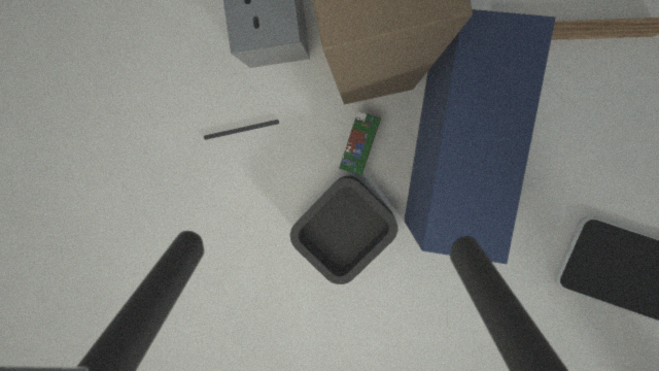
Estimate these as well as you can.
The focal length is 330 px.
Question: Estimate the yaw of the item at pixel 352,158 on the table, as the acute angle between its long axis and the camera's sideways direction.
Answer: 72°

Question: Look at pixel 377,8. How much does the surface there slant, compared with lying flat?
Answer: 0°

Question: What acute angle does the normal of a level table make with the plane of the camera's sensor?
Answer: 82°

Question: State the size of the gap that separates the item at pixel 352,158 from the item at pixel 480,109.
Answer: 3.9 centimetres

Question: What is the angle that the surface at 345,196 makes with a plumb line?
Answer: 90°

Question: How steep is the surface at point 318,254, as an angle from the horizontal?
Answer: 86°

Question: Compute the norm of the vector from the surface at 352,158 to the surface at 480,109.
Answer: 12.3 centimetres

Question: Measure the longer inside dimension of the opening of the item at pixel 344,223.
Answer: 7.2 centimetres

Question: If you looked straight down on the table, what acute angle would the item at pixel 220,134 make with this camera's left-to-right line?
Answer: 11°

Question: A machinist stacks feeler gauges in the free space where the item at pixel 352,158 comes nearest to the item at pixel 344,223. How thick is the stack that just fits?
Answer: 0.5 centimetres

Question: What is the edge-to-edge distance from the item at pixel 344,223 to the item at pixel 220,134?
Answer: 8.3 centimetres

